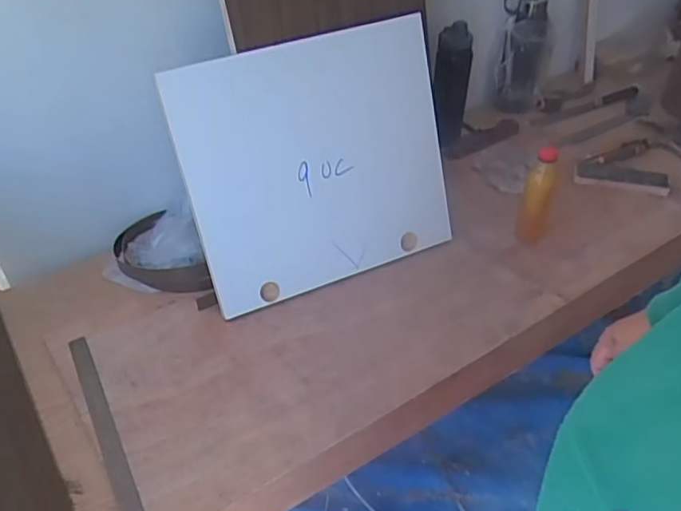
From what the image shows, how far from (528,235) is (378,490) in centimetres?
71.9

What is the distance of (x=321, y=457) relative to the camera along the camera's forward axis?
810 millimetres

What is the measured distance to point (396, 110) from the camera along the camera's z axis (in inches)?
40.37

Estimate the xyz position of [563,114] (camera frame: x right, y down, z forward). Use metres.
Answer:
(0.552, -0.345, 1.565)

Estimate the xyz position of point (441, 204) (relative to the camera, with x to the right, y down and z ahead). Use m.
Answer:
(0.182, -0.090, 1.107)

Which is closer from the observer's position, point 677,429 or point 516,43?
point 677,429

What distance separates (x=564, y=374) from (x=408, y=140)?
3.143ft

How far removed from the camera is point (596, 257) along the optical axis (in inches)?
44.28

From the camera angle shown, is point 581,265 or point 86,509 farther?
point 581,265

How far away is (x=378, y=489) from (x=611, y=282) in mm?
734

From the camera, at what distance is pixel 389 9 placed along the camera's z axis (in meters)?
1.189

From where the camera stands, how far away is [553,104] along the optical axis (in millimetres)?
1574

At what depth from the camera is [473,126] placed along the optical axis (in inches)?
57.12

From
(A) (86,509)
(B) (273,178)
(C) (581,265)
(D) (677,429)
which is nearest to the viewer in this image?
(D) (677,429)

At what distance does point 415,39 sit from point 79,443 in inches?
32.13

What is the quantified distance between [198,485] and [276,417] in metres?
0.147

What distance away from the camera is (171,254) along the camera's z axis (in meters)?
1.046

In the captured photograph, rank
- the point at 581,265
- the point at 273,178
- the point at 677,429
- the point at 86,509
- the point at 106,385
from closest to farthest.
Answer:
the point at 677,429 < the point at 86,509 < the point at 106,385 < the point at 273,178 < the point at 581,265

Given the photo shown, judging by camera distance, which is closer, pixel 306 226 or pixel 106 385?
pixel 106 385

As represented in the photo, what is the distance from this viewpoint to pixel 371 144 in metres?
1.029

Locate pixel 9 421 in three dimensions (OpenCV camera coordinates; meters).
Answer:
(-0.460, 0.231, 0.763)

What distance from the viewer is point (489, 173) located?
1.399m

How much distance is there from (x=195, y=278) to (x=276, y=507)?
1.358ft
